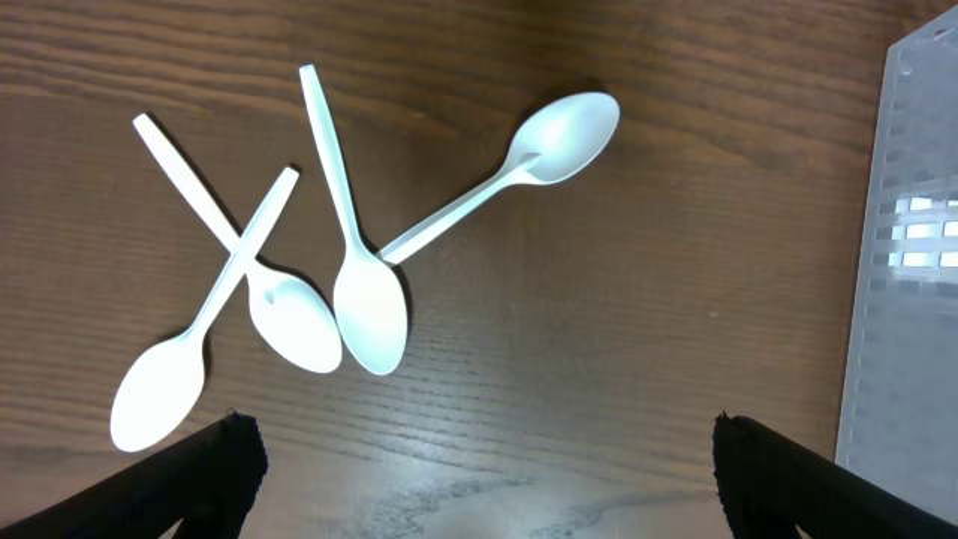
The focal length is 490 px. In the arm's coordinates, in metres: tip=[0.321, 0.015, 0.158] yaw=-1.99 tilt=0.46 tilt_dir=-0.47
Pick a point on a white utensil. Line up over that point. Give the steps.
White utensil: at (160, 387)
Going straight down, the gripper lands at: (473, 333)
Offset right in the picture ≈ -0.165 m
Offset up in the picture ≈ -0.030 m
Picture right, in the arm's axes = (cos(yaw), sin(yaw)) = (cos(-1.99), sin(-1.99)) = (-0.407, -0.913)
Picture up, in the arm's axes = (-sin(yaw), cos(yaw)) = (0.913, -0.407)
Move = offset right × picture right + offset up × picture up = -0.165 × (-0.407, -0.913) + (-0.030) × (0.913, -0.407) = (0.040, 0.163) m
Goal = tip + move = (0.321, 0.015) + (0.040, 0.163) = (0.361, 0.178) m
Length of the move = √(0.040² + 0.163²) = 0.168 m
Lined up before the move (within 0.02 m)? 0.168 ≥ 0.02, so no
